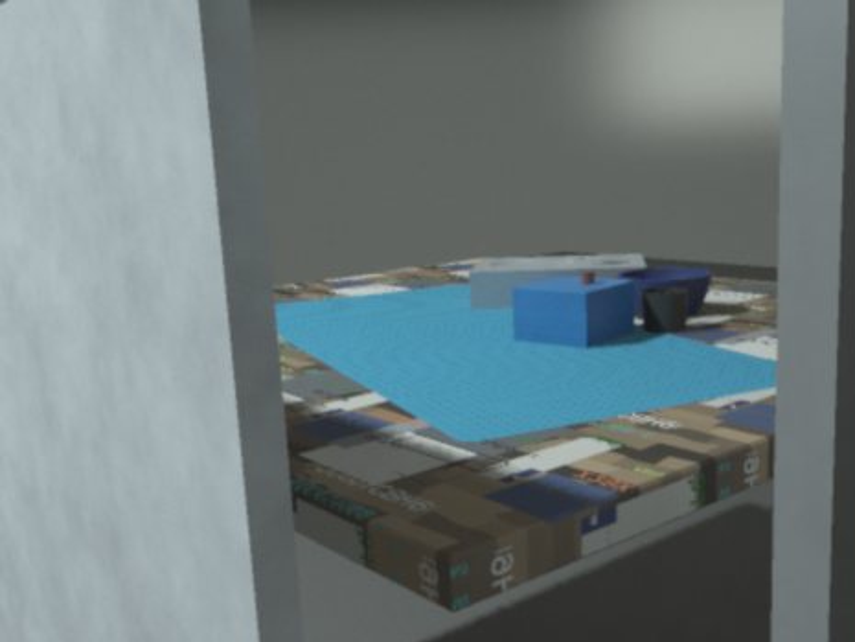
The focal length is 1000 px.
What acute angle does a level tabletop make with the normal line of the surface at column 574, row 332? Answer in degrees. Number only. 0
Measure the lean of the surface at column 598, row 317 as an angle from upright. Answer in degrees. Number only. 0
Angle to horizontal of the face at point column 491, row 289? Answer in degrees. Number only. 90
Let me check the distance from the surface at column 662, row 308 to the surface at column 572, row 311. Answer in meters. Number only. 0.10
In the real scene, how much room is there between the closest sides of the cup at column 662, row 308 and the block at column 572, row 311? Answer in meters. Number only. 0.01
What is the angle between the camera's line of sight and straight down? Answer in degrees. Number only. 80
